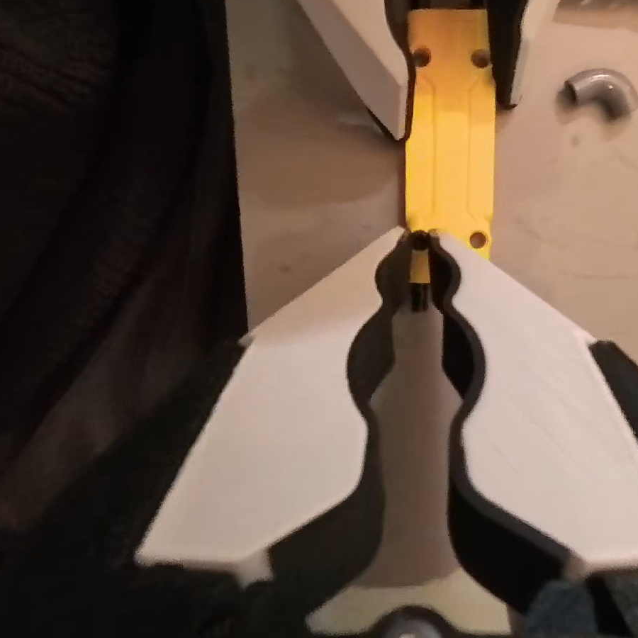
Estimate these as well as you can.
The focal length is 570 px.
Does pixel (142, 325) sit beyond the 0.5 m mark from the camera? no
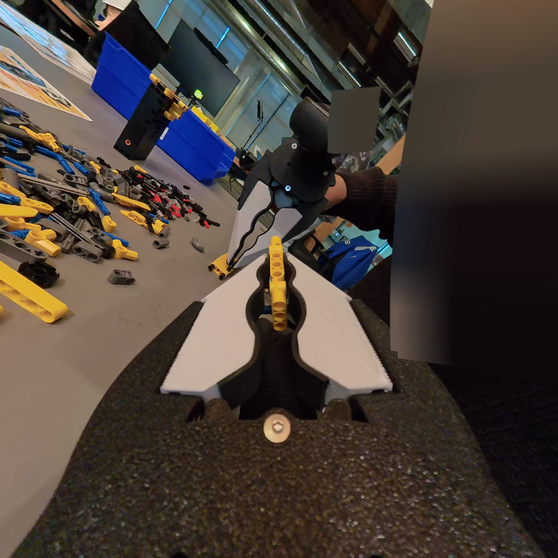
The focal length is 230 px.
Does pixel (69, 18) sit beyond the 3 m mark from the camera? no
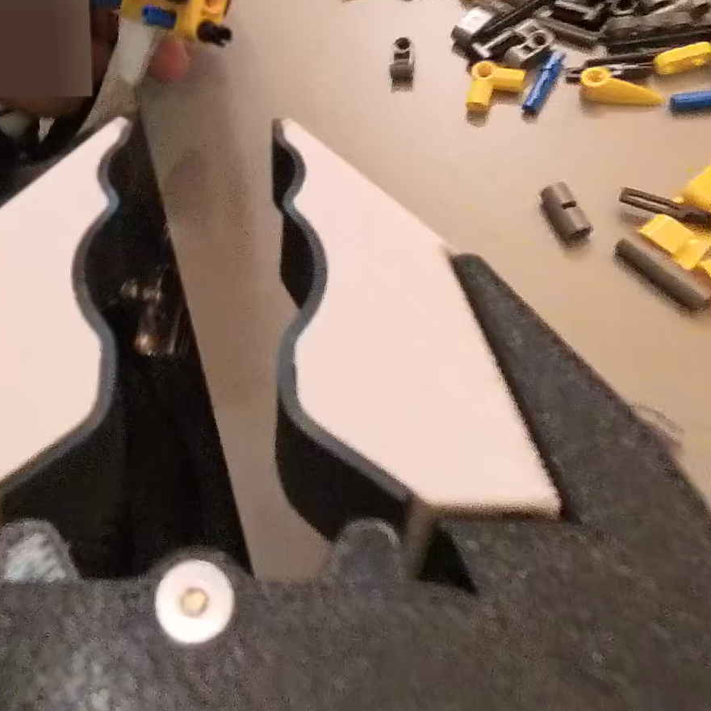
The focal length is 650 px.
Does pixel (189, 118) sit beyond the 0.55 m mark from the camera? no
